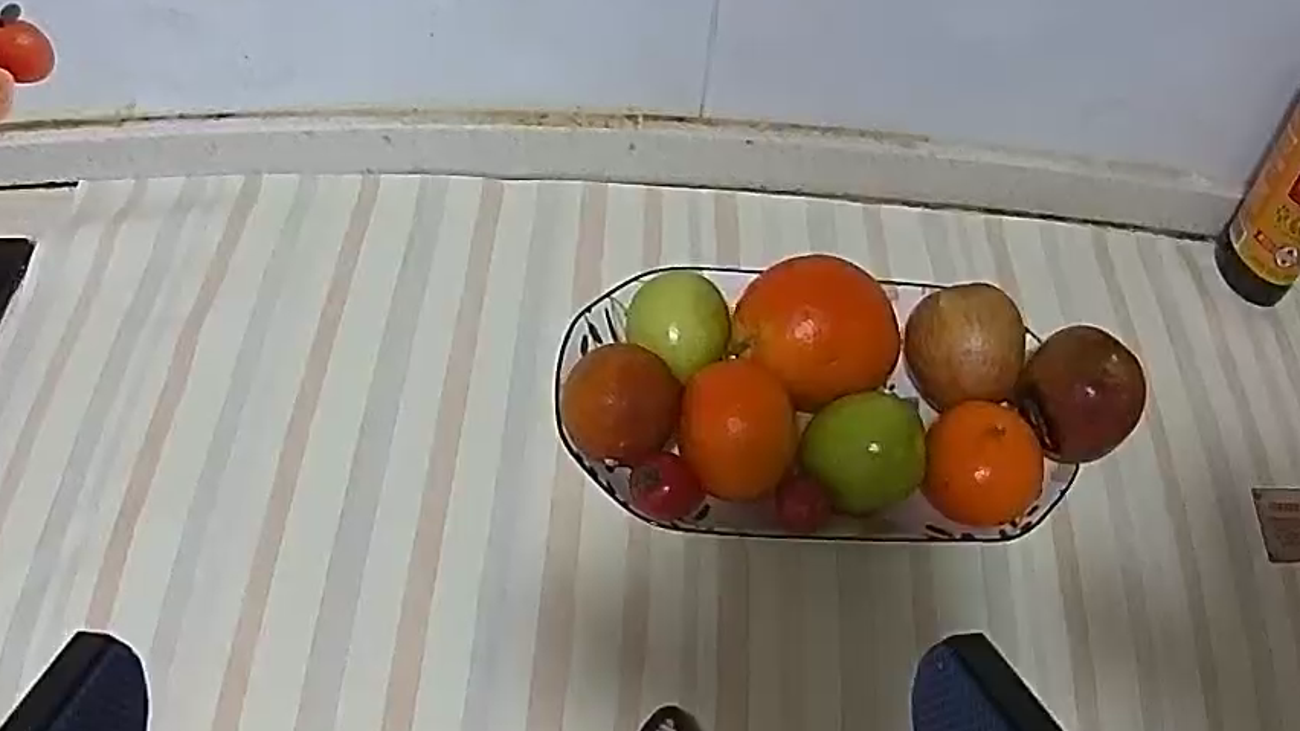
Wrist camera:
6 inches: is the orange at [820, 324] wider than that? Nope.
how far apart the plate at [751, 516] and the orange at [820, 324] Straight line: 9.1 centimetres.
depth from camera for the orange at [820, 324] About 40.4 centimetres from the camera.
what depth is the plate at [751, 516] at Around 39.4 centimetres.
